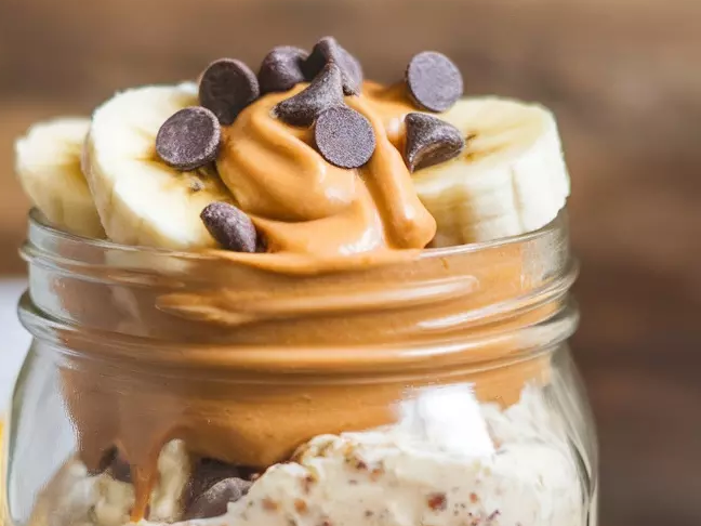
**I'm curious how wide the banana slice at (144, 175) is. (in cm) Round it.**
around 2 centimetres

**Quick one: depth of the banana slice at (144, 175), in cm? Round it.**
around 34 centimetres

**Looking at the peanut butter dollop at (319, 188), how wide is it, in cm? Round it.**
around 3 centimetres

